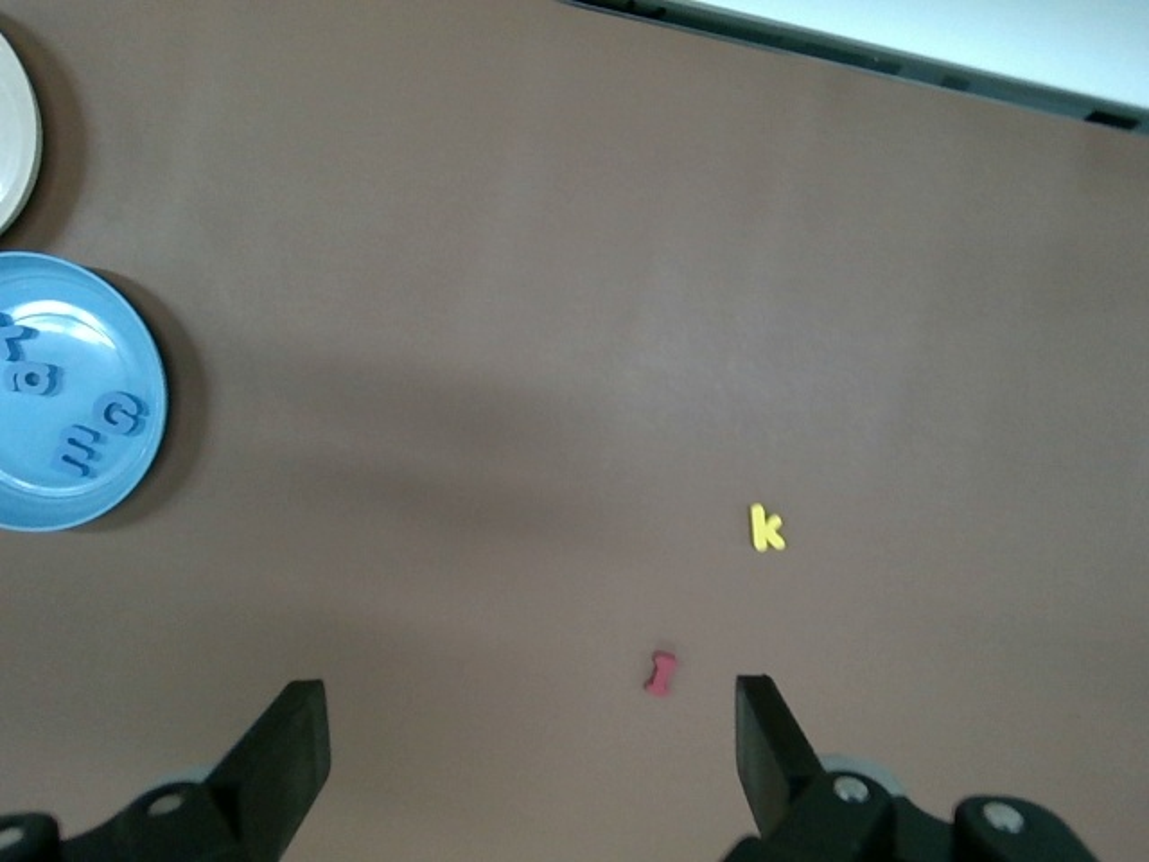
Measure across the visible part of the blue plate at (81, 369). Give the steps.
Actual size ≈ 17.9 cm
Edges: (83, 270), (83, 521)
Size in the image = 521 − 270 = 251 px
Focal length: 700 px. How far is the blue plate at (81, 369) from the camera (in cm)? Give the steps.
Depth = focal length × actual size ÷ size in the image = 700 × 17.9 ÷ 251 = 49.9 cm
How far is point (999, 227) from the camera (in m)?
0.50
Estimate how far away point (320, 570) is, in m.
0.52
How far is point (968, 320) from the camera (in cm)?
50.1
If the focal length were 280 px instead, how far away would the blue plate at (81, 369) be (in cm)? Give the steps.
Depth = focal length × actual size ÷ size in the image = 280 × 17.9 ÷ 251 = 20.0 cm
